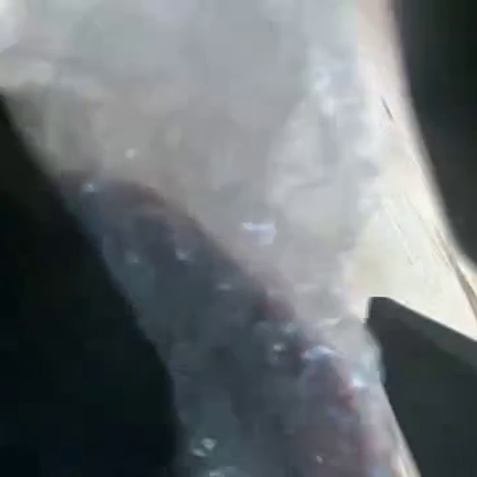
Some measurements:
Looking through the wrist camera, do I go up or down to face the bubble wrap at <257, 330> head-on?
down

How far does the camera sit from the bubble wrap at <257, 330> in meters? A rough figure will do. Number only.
0.13

